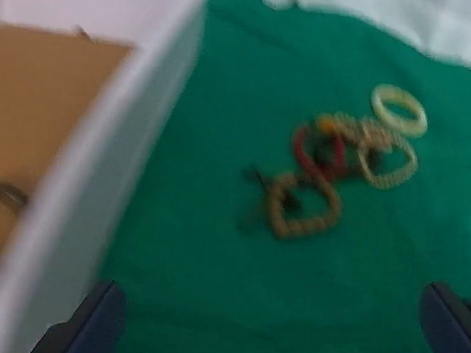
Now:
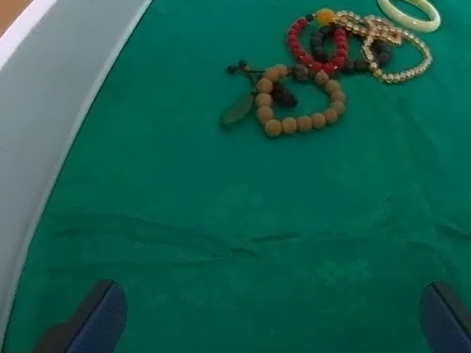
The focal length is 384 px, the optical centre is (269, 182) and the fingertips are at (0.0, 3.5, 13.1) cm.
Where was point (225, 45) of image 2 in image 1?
[240, 150]
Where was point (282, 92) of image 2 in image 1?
[289, 198]
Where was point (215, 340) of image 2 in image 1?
out of view
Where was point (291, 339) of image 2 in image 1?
out of view
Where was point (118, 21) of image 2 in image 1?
[150, 125]
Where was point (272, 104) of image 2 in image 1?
[281, 209]
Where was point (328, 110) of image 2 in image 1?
[328, 214]
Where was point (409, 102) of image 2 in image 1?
[395, 202]
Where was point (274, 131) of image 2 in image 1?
[283, 234]
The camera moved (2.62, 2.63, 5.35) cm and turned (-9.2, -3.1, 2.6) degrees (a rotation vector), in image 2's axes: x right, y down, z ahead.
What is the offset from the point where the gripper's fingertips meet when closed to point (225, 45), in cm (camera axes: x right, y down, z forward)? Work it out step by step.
Same point in image 1: (240, 150)
Lens distortion: too large to triangulate
Depth by eye ≈ 31.2 cm
Right of the camera ≈ -3.8 cm
Down from the camera ≈ -11.7 cm
Offset = (right, down, depth) − fingertips = (-3.8, -11.7, 31.2) − (0.0, 3.5, 13.1) = (-3.8, -15.2, 18.1) cm
Between the fingers? no
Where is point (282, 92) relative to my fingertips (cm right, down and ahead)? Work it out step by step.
Same point in image 1: (289, 198)
Lens distortion: small
Without the rotation = (289, 198) rotated by (9.2, 3.1, -2.6) degrees = (309, 135)
Disparity in y = 135 − 92 = 43 px
Pixels from centre = 135 − 182 = -47 px
Depth = (focal length × move down − pixels from centre × move ahead) ÷ disparity = (384 × 2.63 − (-47) × 5.35) ÷ 43 = (1009.92 − (-251.45)) ÷ 43 = 1261.37 ÷ 43 = 29.3 cm
Right of the camera = (x − centre x) × depth ÷ focal length = (282 − 269) × 29.3 ÷ 384 = 1.0 cm
Down from the camera = (y − centre y) × depth ÷ focal length = (92 − 182) × 29.3 ÷ 384 = -6.9 cm
Offset = (right, down, depth) − fingertips = (1.0, -6.9, 29.3) − (0.0, 3.5, 13.1) = (1.0, -10.4, 16.2) cm
Between the fingers? no
